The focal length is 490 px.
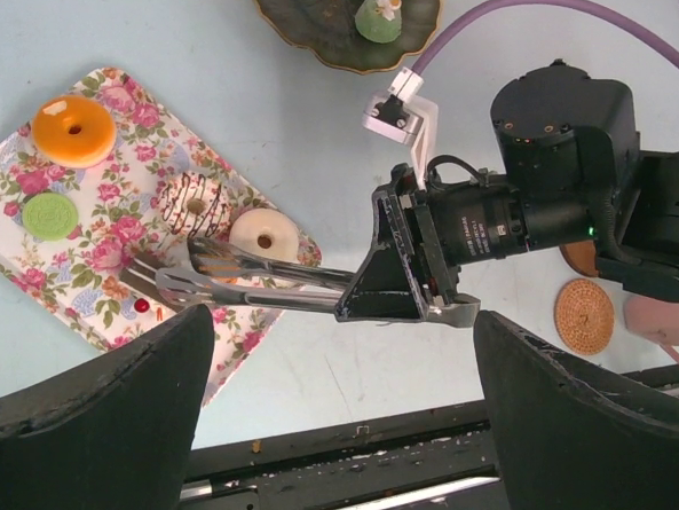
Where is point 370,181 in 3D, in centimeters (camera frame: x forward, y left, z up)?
(57.6, -3.6, 8.5)

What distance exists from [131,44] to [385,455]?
1.669ft

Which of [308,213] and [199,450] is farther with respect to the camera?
[308,213]

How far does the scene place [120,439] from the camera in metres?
0.090

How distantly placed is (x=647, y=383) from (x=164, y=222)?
65.4 cm

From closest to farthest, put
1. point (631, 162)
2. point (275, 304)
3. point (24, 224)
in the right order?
1. point (631, 162)
2. point (275, 304)
3. point (24, 224)

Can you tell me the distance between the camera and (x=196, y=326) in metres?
0.134

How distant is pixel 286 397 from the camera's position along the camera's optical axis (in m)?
0.503

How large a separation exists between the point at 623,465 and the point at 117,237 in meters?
0.480

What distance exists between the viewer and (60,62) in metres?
0.487

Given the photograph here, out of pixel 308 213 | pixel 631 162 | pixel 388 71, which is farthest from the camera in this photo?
pixel 388 71

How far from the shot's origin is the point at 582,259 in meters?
0.653

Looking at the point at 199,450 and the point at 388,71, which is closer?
the point at 199,450

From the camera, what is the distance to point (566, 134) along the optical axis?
0.253 m

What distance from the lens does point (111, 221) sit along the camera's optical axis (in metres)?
0.474

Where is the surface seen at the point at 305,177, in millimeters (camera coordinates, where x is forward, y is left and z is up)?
(551, 38, 86)

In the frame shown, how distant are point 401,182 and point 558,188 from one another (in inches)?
3.99

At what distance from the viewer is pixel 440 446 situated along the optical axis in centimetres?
54.7

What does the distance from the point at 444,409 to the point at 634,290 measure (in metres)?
0.313

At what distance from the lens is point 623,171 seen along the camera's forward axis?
274mm

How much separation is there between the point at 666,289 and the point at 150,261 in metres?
0.418

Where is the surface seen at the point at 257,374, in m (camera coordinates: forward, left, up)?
(0.498, 0.083, -0.121)

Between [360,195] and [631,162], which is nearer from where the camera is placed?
[631,162]
